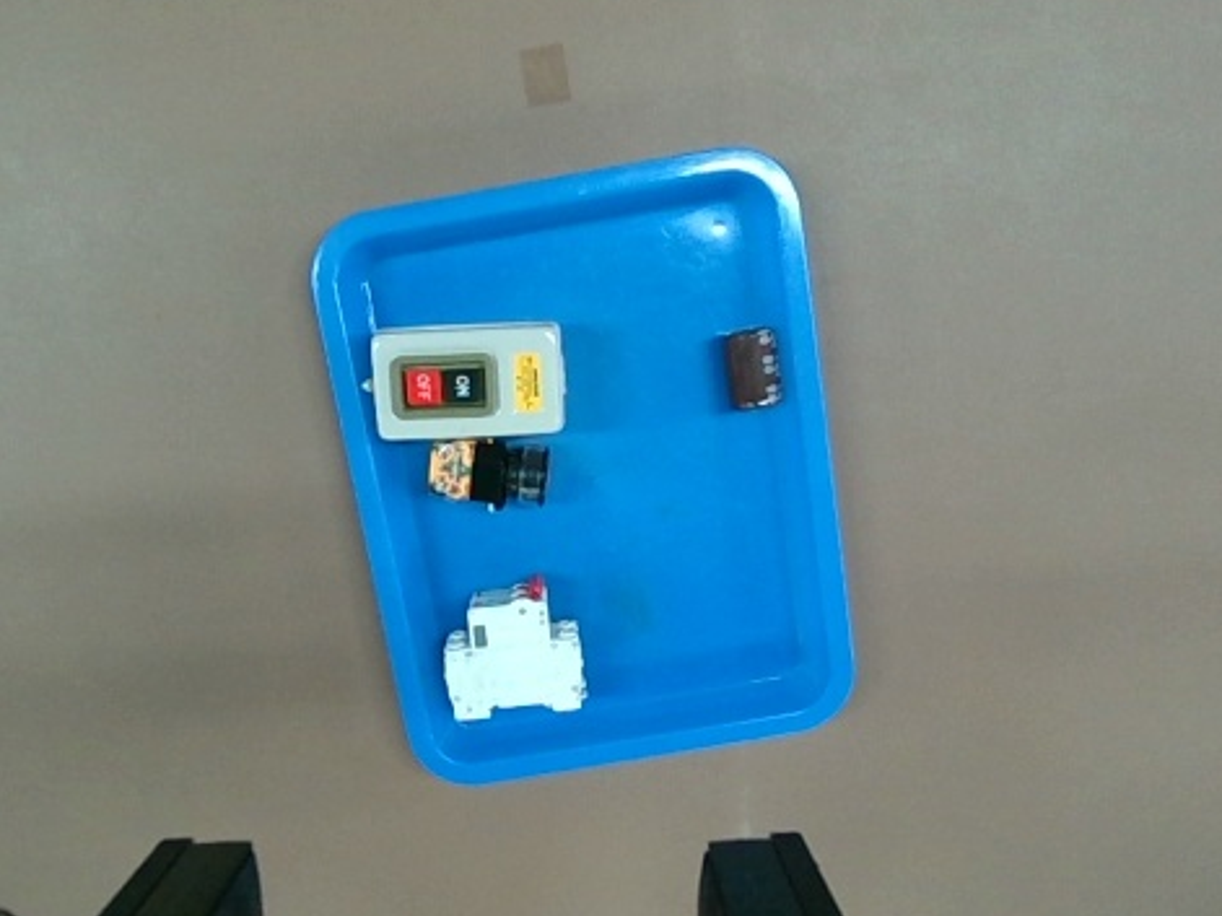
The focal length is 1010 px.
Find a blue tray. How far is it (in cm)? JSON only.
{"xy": [683, 538], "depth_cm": 59.9}
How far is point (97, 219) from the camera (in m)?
0.559
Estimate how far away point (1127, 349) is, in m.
0.576
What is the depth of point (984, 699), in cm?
62.1
